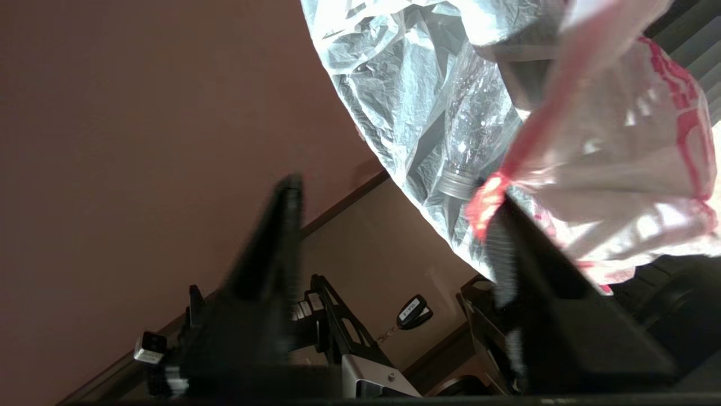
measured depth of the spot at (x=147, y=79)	60.7cm
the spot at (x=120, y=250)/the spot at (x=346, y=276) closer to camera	The spot at (x=120, y=250)
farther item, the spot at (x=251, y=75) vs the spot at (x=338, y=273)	The spot at (x=338, y=273)
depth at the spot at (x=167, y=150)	65.7cm
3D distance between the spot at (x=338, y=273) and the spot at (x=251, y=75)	51.1cm
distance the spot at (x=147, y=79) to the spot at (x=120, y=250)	34.2cm
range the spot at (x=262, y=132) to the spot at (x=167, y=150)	17.2cm
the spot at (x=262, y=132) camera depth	70.9cm
